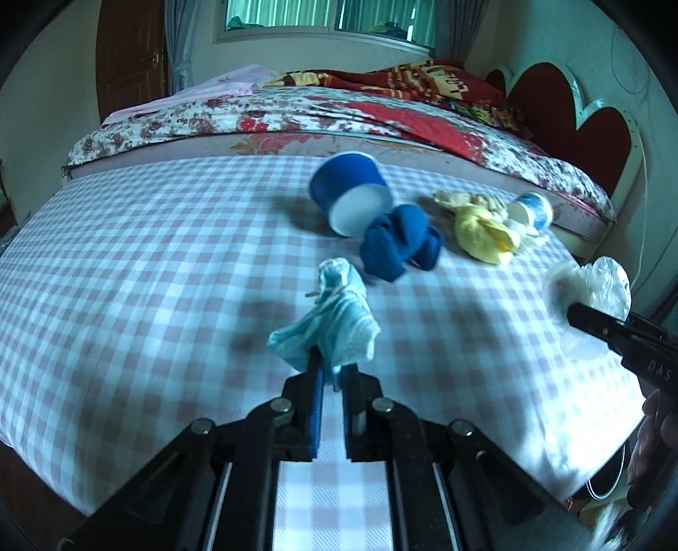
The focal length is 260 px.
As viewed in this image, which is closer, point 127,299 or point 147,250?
point 127,299

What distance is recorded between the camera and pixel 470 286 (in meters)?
0.23

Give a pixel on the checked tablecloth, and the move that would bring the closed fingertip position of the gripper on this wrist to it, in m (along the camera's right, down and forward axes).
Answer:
[148,254], offset (-0.192, -0.072, 0.091)

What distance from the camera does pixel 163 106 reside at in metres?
0.48

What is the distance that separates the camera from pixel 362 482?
0.12m

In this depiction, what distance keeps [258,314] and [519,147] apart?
879mm

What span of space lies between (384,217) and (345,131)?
1.115ft

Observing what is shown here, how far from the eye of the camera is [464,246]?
260 millimetres

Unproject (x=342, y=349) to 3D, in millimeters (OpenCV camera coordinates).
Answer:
(4, 24, 101)

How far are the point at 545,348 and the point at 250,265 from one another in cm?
29.6

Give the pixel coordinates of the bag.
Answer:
[593,284]

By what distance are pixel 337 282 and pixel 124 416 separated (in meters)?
0.17

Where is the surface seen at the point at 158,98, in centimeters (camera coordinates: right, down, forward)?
(-129.4, -142.4, 121.2)

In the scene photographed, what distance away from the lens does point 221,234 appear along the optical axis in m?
0.25

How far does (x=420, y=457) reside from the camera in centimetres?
5.0

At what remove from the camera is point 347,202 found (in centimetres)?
22.8

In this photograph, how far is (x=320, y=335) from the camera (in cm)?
11.2

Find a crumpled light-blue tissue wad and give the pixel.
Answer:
[331,313]

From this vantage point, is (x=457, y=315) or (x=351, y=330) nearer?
(x=351, y=330)

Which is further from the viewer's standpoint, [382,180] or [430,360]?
[382,180]
